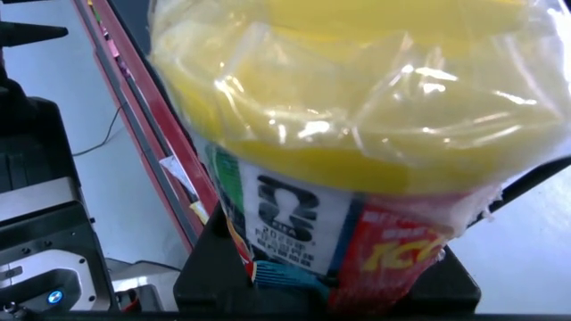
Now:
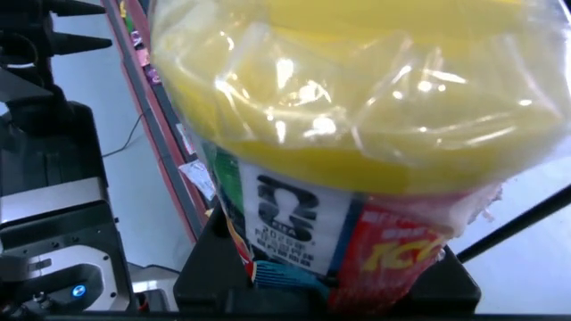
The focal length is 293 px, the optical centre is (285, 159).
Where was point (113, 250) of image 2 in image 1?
[90, 252]
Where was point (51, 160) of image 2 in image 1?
[18, 164]
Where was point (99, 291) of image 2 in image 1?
[77, 295]
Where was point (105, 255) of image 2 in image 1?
[81, 258]
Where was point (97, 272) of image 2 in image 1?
[74, 276]
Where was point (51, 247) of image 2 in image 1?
[21, 254]
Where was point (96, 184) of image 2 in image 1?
[67, 184]
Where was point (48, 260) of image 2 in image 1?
[19, 268]
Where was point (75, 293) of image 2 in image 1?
[51, 300]
